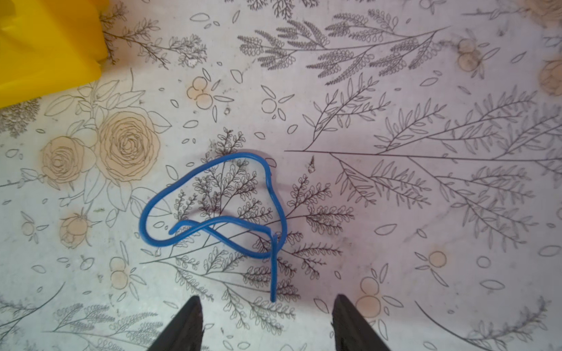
[INFO] the loose blue curl located at column 223, row 219 depth: 12.5 cm
[INFO] depth to the spot at pixel column 315, row 285: 12.3 cm
[INFO] depth to the spot at pixel column 30, row 119: 12.9 cm
[INFO] the desk located at column 439, row 228 distance to camera: 12.3 cm
